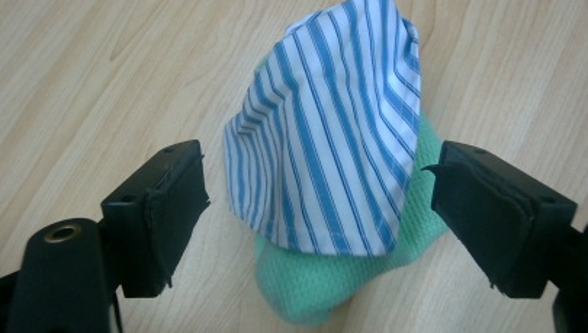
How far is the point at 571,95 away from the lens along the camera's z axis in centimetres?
17.2

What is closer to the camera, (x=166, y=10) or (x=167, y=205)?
(x=167, y=205)

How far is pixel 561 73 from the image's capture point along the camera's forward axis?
0.575 feet

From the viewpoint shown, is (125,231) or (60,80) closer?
(125,231)

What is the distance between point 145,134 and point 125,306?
0.103m

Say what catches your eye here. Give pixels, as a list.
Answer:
- green mesh cloth [308,291]
- blue-and-white striped cloth [330,135]

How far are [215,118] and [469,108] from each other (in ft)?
0.494

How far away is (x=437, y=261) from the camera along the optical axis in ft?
0.528

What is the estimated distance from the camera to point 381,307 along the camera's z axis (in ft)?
0.527

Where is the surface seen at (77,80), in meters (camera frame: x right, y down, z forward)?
(-0.151, -0.060, 0.219)

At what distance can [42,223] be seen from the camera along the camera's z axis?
0.201 m

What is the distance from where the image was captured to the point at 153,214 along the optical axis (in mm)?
71

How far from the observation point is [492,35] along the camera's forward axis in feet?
0.608

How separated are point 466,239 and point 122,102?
0.214m

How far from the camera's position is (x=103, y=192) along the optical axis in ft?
0.653

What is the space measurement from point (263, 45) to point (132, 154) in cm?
10.9

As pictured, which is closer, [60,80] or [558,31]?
[558,31]

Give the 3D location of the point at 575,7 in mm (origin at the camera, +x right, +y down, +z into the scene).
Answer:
(165, -93, 182)
